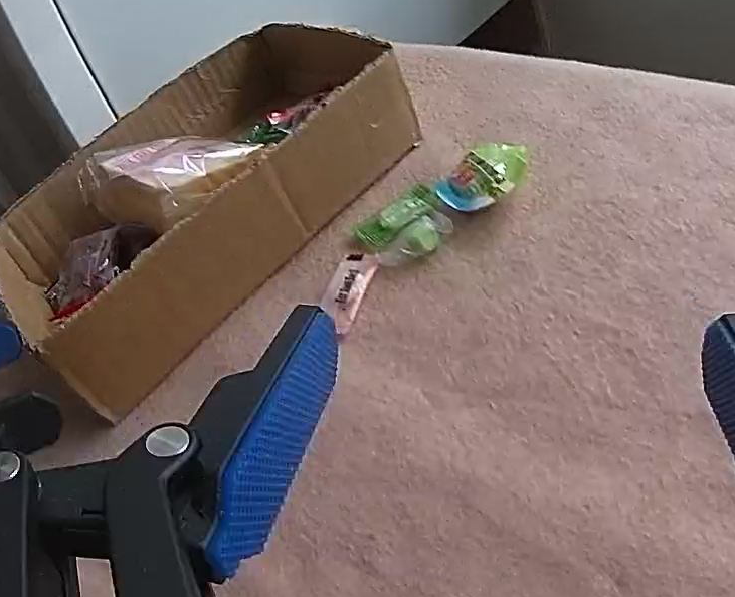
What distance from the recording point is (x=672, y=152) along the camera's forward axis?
0.279 meters

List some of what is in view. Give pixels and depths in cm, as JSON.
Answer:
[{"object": "pink wrapped bar", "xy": [351, 292], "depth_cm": 29.6}, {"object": "colourful round pack", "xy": [487, 177], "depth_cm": 29.3}, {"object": "cardboard box", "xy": [270, 217], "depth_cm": 31.0}, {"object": "pink-brown cloth", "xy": [646, 276], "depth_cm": 24.1}]

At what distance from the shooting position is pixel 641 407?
0.208 meters

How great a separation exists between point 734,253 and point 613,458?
0.105 meters

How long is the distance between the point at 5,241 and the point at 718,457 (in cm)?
41.4

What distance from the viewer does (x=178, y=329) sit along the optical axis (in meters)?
0.300

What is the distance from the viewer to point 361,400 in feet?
0.844

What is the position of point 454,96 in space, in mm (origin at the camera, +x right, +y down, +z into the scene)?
(55, -130, 384)

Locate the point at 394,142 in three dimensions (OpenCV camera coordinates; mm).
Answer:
(15, -89, 349)

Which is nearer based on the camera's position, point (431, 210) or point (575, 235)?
point (575, 235)

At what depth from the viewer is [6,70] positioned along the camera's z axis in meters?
0.476

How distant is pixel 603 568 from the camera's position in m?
0.177

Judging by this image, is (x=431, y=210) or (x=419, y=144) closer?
(x=431, y=210)

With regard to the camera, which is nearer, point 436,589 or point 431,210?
point 436,589

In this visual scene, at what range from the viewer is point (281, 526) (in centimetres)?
23.1

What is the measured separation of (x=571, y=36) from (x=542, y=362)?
29.54 inches

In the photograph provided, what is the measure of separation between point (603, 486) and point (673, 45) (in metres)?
0.730

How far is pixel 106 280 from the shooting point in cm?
32.9
